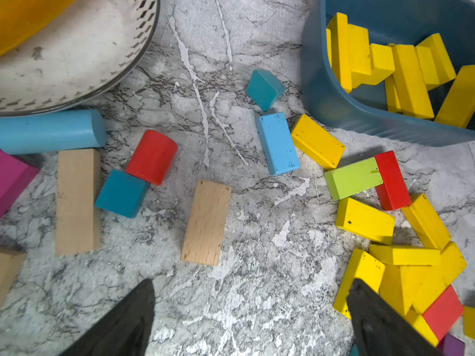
[INFO] the blue bin near [403, 9] left/right of gripper: right
[INFO] the red block near [150, 163] left/right from fingers (cm): left 7.7
[INFO] lateral correction for the yellow block near [313, 139]: right
[INFO] the lime-green block near [354, 178] left-right relation to gripper: right
